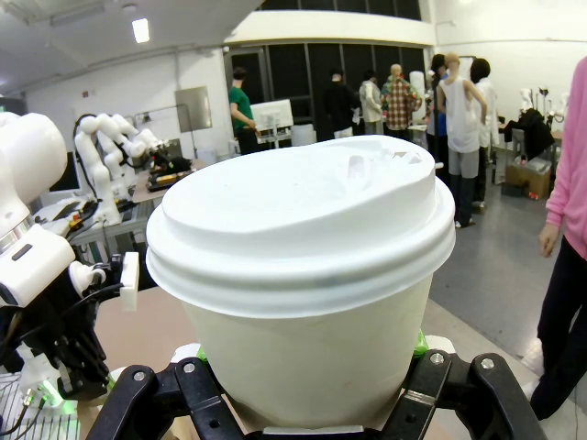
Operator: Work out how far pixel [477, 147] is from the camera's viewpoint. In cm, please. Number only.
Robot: 265
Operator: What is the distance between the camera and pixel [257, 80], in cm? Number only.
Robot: 597
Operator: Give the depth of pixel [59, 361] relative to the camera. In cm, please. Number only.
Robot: 24
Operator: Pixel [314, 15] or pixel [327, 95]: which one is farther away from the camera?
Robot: pixel [314, 15]
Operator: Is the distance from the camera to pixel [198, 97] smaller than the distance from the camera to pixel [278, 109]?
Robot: no
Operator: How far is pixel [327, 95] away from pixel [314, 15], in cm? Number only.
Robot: 297
